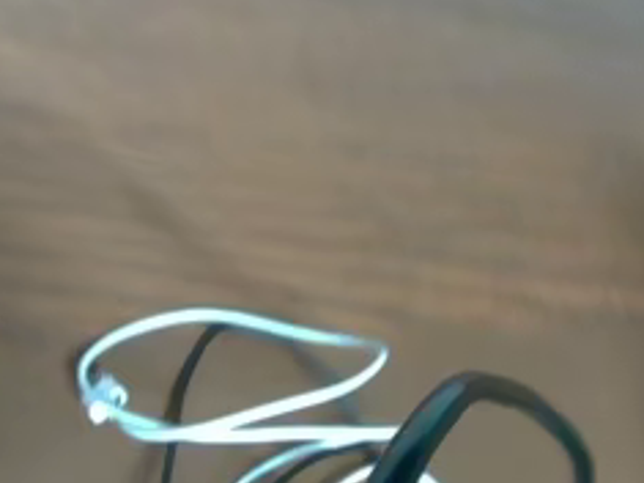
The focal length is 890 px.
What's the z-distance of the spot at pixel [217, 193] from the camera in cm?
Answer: Somewhere near 40.2 cm.
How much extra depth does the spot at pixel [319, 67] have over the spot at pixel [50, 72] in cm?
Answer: The spot at pixel [319, 67] sits 7.7 cm further back.
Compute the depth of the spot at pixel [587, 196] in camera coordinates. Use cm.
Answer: Roughly 52.5 cm.
